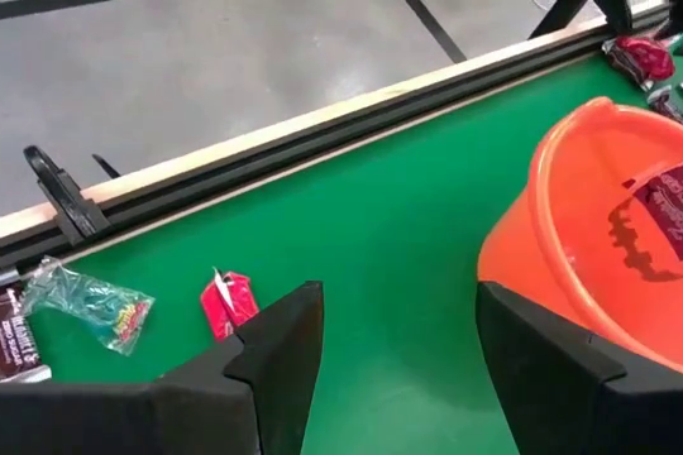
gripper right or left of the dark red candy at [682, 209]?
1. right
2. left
2
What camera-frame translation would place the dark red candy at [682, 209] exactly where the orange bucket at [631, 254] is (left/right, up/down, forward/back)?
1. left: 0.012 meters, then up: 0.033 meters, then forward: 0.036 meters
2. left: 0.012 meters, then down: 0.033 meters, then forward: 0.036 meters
2
